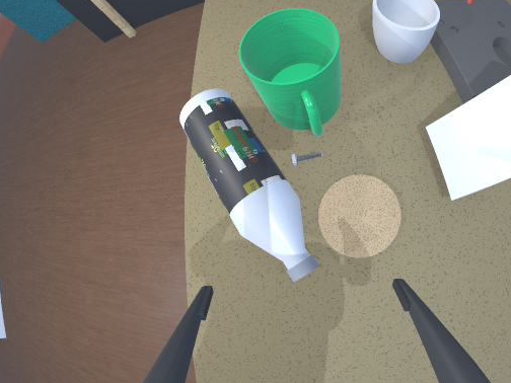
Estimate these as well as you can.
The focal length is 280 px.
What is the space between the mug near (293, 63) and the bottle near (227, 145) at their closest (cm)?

2.8 cm

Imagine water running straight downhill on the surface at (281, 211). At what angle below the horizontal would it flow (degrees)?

40 degrees

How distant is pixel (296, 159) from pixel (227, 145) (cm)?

8.4 cm

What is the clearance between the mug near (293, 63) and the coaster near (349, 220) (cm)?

5.4 cm

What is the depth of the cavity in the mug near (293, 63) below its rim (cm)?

9.8 cm

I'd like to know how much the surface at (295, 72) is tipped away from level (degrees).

0 degrees

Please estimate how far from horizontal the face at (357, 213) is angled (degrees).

0 degrees

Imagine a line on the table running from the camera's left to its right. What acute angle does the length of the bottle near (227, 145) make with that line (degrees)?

58 degrees

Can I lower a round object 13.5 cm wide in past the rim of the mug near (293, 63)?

no

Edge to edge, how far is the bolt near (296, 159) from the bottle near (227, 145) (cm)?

2.0 cm

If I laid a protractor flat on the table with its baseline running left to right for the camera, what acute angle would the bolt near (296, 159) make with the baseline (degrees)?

7 degrees

